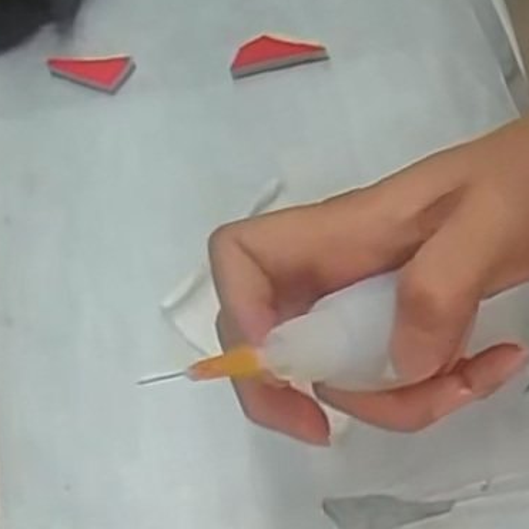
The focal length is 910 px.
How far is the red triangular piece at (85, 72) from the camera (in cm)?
37.9
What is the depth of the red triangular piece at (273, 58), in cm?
37.0
